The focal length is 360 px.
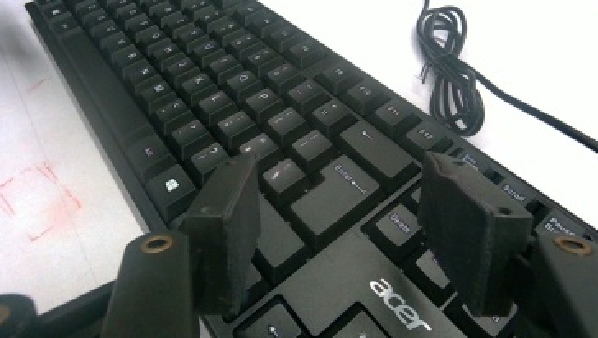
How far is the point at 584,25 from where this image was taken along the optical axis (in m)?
0.243

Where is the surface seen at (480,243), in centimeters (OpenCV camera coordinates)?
(3.6, 1.5, 7.1)

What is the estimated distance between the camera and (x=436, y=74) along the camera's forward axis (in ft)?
0.692

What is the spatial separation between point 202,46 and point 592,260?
0.199 m

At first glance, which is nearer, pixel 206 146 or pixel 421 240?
pixel 421 240

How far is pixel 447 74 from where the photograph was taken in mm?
196

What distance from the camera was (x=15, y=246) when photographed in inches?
6.22

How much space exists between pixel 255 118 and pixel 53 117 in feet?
0.413

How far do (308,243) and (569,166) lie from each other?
137mm

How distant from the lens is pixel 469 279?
0.247ft

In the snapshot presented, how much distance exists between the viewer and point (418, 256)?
0.125 meters

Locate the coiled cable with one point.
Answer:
(454, 79)

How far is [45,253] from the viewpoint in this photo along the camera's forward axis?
156 mm

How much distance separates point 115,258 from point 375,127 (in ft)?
0.416

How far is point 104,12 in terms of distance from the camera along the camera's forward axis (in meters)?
0.241

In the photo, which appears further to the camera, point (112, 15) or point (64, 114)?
point (112, 15)

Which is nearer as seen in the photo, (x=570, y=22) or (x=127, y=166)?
(x=127, y=166)

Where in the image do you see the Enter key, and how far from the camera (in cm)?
(339, 186), 14.2 cm

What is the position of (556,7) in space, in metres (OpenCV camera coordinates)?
(0.194, -0.122, 0.259)
